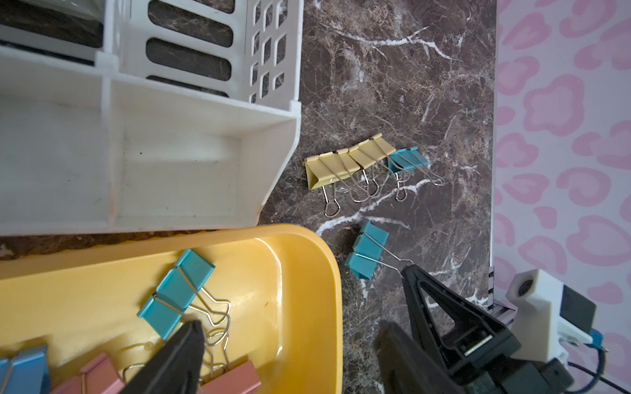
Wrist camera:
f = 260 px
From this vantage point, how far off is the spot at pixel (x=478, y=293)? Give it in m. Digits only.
0.452
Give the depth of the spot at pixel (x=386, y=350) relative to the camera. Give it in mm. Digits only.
94
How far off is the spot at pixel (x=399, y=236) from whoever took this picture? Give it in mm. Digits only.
326
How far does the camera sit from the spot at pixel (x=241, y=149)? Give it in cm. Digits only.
19.9
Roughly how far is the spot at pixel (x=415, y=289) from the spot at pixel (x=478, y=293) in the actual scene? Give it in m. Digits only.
0.267
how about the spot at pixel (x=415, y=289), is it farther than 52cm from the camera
no
